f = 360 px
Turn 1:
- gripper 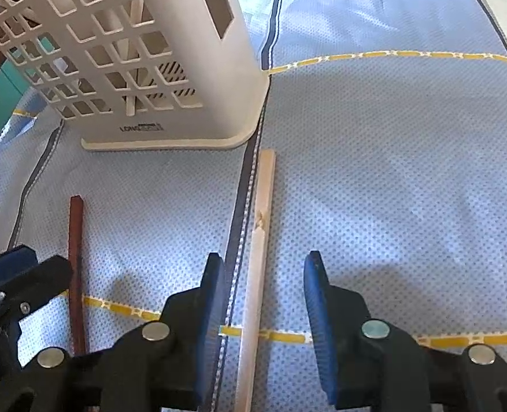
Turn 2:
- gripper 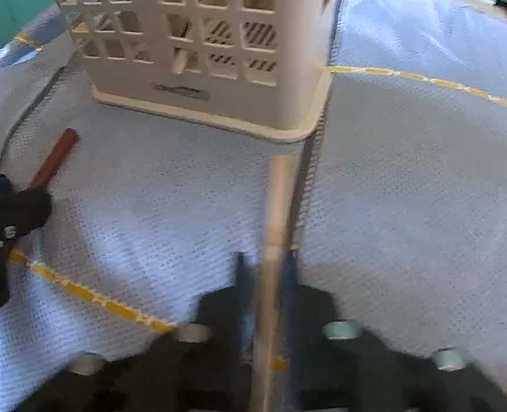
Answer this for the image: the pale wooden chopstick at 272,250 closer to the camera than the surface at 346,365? nope
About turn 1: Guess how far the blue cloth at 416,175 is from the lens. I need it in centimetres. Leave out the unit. 15.1
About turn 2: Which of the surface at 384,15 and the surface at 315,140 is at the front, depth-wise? surface at 315,140
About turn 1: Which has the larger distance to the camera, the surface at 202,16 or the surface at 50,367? surface at 202,16
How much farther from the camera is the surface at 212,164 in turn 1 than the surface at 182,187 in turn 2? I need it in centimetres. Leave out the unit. 3.7
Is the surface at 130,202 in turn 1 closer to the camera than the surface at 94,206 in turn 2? nope
